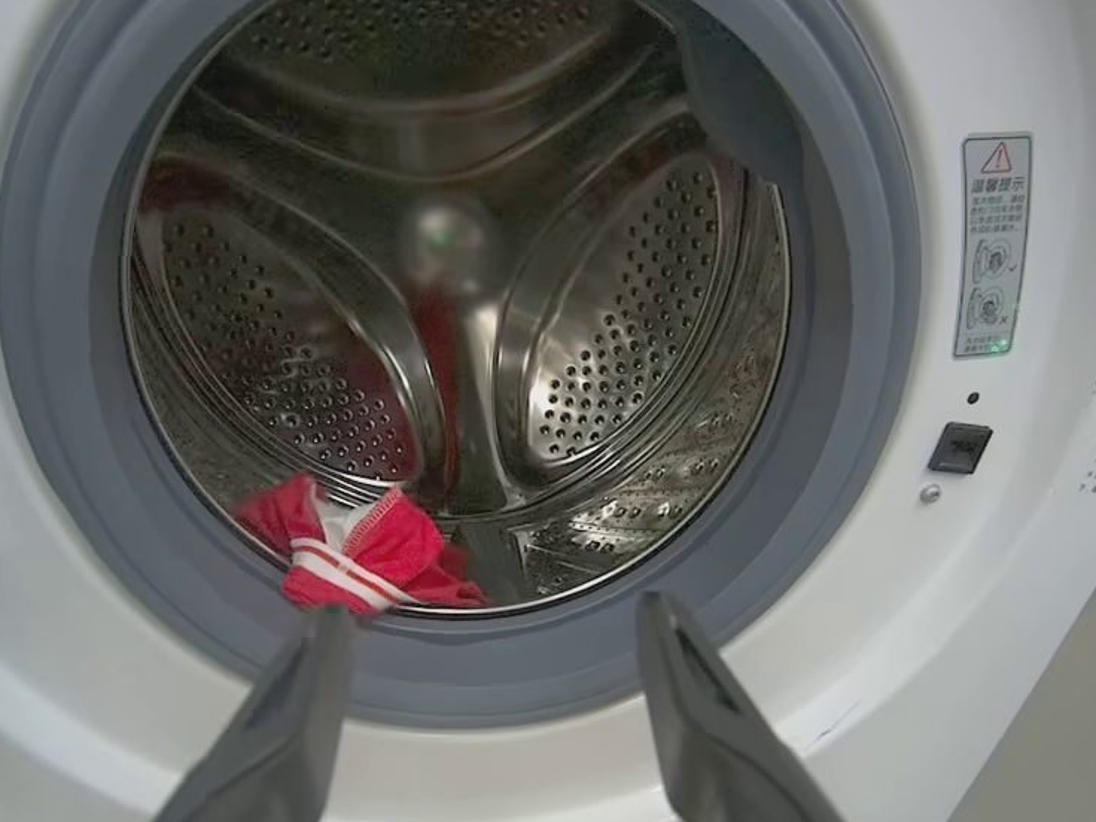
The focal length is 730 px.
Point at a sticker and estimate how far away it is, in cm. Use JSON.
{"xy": [995, 151], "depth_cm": 24.2}
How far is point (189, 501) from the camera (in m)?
0.322
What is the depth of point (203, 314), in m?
0.519
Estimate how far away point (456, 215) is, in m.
0.528
